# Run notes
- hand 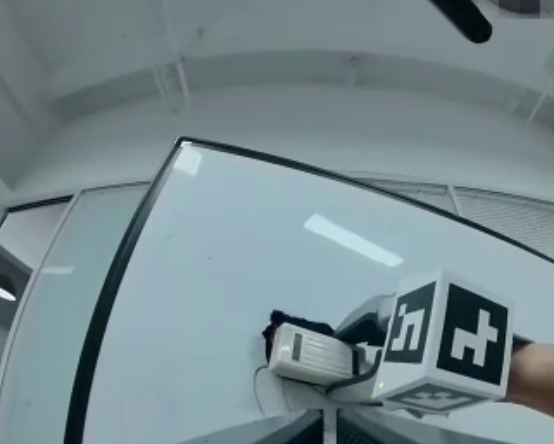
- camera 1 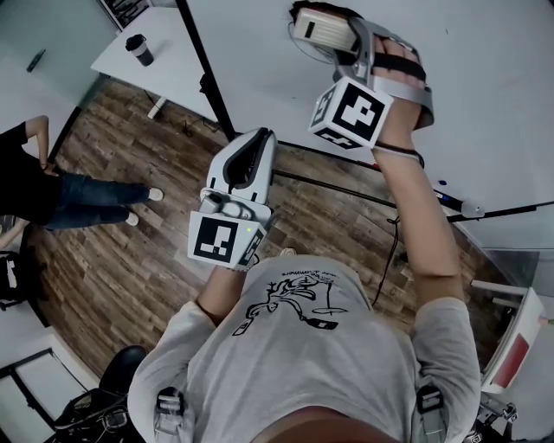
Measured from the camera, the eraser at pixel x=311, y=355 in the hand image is 0.237 m away.
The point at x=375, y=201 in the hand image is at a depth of 0.470 m.
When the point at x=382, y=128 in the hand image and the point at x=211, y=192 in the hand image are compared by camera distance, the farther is the point at x=382, y=128 in the hand image.
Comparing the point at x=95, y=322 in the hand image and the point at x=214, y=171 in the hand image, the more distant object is the point at x=214, y=171 in the hand image.
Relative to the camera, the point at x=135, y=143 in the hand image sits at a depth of 1.770 m.
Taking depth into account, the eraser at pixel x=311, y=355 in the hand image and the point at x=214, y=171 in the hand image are 0.316 m apart.
